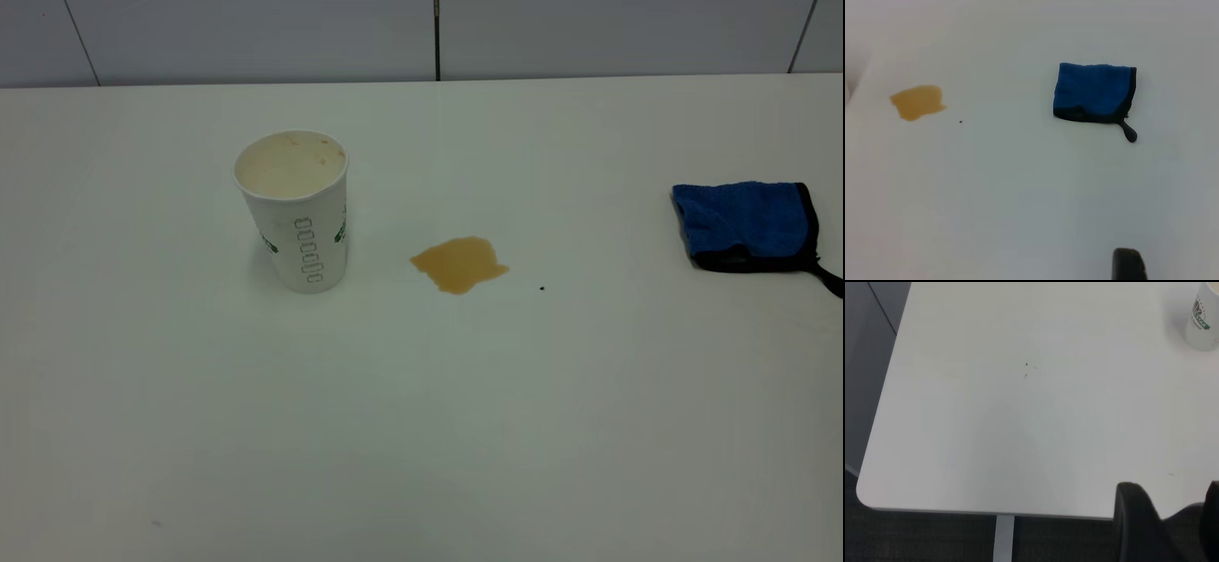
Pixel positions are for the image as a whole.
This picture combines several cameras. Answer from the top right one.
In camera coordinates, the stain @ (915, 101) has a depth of 24.2 inches.
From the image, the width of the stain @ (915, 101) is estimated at 2.7 inches.
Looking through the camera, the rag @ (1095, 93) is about 24.0 inches away.
